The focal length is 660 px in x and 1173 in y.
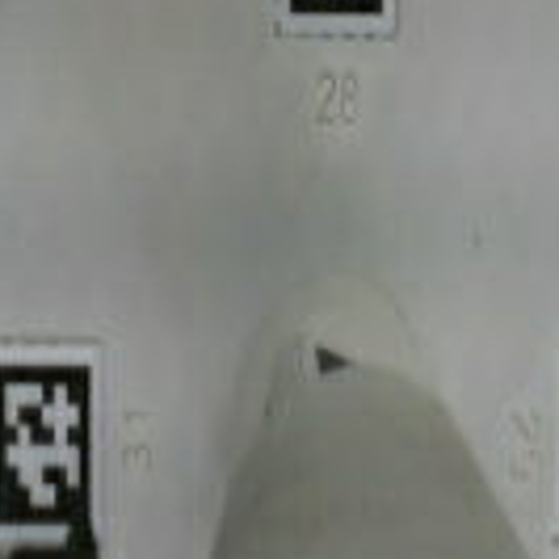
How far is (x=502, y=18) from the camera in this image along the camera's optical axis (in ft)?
0.46

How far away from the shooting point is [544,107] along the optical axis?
0.459 feet

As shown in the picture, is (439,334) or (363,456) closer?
(363,456)

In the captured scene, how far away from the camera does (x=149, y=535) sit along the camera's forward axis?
0.15m

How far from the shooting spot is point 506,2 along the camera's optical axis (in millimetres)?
138

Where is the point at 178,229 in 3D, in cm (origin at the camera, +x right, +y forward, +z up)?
(-2.1, 14.3, 0.6)

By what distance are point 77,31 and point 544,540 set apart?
4.69 inches

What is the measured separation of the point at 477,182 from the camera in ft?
0.46

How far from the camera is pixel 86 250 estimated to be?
14.4 centimetres

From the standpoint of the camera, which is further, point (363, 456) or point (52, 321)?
point (52, 321)

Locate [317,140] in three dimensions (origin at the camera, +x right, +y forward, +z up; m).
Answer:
(0.008, 0.141, 0.017)

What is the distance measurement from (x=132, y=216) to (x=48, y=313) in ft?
0.07

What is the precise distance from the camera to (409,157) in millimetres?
141

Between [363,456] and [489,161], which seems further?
[489,161]

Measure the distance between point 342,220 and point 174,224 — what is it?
3.6 centimetres

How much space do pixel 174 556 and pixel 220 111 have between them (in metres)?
0.06

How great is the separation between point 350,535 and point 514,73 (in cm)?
10.1

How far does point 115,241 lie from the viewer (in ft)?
0.47

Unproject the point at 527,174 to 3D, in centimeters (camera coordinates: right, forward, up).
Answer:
(5.4, 14.1, 1.3)

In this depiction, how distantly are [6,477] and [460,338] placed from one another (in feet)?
0.33

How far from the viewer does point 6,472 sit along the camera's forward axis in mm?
148
